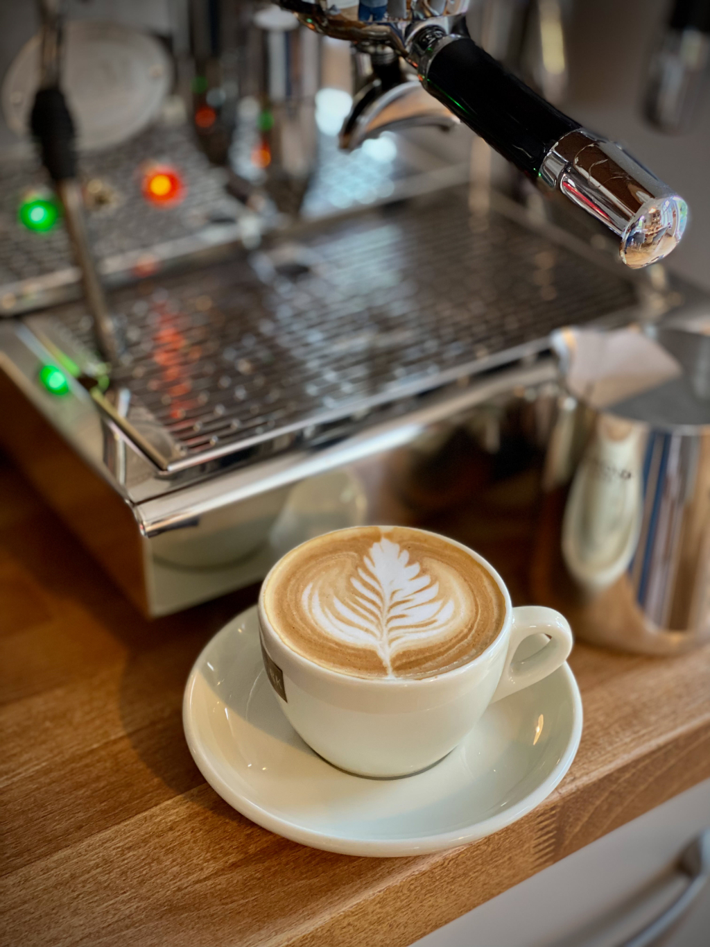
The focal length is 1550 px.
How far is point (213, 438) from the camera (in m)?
0.656
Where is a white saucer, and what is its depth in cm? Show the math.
Location: (359, 803)
Edges: (188, 741), (557, 780)
Apparent span = √((557 - 188)² + (780 - 741)²) = 371 px
Actual span ≈ 13.8 cm
Depth = focal length × actual span / apparent span = 1550 × 13.8 / 371 = 57.7 cm
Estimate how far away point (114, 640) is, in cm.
69.1
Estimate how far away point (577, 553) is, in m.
0.672
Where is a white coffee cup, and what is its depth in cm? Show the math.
Location: (406, 703)
Edges: (290, 721), (568, 653)
Apparent span = √((568 - 290)² + (721 - 653)²) = 286 px
Actual span ≈ 10.2 cm
Depth = focal length × actual span / apparent span = 1550 × 10.2 / 286 = 55.3 cm
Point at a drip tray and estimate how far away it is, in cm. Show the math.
Location: (337, 326)
Edges: (114, 383), (626, 274)
Apparent span = √((626 - 114)² + (383 - 274)²) = 523 px
Actual span ≈ 25.3 cm
Depth = focal length × actual span / apparent span = 1550 × 25.3 / 523 = 75.0 cm
